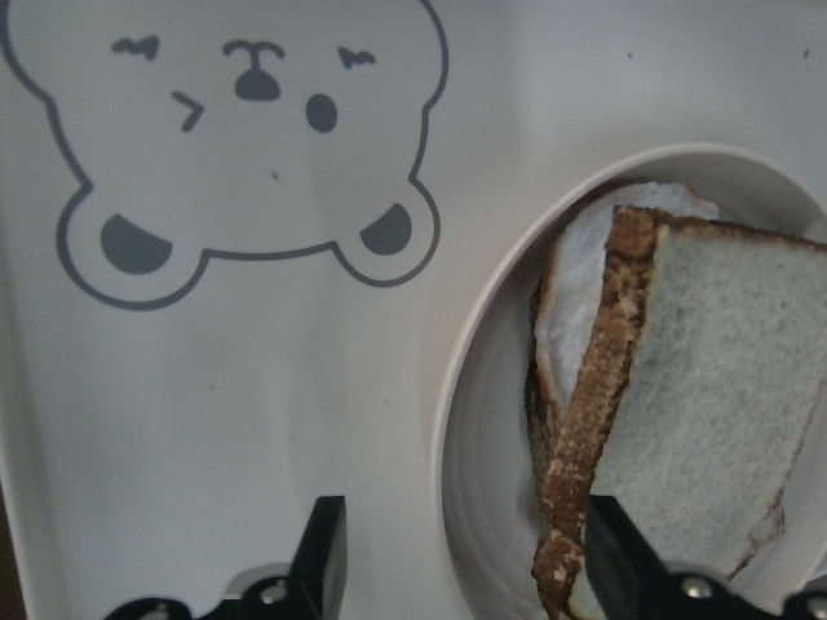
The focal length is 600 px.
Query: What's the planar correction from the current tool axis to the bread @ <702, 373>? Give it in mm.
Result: right: 75 and up: 36
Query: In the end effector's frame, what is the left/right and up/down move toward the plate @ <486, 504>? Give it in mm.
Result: right: 13 and down: 20
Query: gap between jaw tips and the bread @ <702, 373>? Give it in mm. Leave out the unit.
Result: 88
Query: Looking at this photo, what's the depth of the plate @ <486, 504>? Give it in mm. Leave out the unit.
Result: 221
